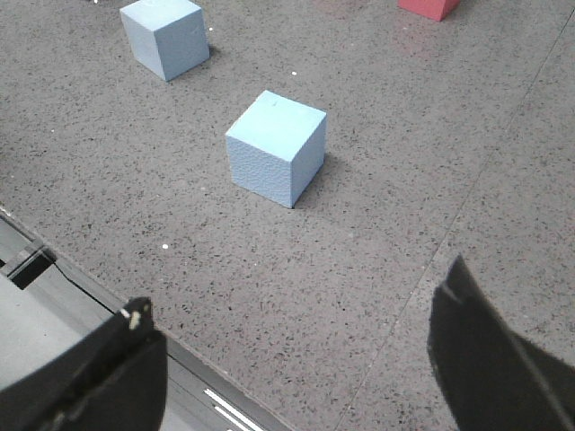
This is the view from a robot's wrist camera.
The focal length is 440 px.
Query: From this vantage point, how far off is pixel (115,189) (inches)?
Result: 15.2
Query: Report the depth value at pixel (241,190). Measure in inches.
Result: 15.1
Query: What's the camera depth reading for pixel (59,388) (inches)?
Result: 2.9
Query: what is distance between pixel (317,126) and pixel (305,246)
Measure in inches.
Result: 3.8
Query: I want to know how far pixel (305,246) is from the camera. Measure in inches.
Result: 13.8
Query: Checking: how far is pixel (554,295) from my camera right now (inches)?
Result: 12.8
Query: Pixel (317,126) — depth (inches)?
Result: 13.7
